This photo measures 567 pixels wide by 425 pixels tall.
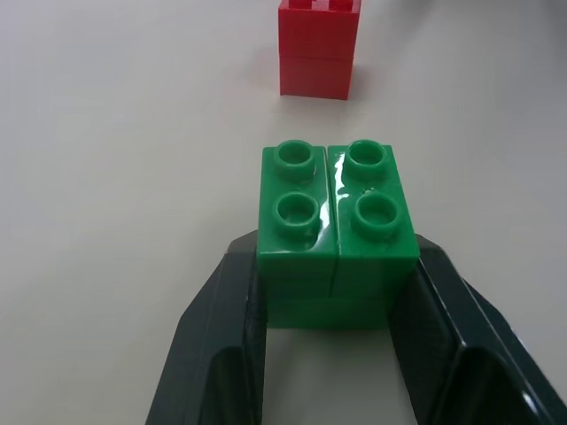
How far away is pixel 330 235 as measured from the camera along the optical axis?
0.071 meters

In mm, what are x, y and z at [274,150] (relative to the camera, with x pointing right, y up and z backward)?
(-2, 16, -87)

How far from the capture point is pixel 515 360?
0.058 metres

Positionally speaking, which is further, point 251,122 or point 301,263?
point 251,122

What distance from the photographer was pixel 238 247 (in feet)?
0.265

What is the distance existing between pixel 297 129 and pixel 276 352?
8.7 centimetres

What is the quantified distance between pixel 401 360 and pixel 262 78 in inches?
5.07

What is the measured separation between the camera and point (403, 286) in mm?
76

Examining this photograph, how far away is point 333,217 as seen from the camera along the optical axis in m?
0.075

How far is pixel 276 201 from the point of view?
71mm

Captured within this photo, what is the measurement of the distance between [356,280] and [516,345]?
0.099ft

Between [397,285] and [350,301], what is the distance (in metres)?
0.012

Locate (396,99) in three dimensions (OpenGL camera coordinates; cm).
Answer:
(4.7, 4.8, -14.6)

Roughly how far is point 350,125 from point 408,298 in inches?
3.27

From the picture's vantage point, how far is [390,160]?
0.275 feet

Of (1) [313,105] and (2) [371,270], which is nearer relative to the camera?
(2) [371,270]

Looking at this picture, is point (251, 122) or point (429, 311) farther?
point (251, 122)

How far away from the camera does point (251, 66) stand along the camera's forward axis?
0.163 metres

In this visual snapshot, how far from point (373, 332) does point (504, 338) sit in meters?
0.030

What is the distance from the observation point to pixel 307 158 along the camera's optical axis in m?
0.084

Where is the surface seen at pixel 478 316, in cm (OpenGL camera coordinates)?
(3.5, -1.8, -6.1)
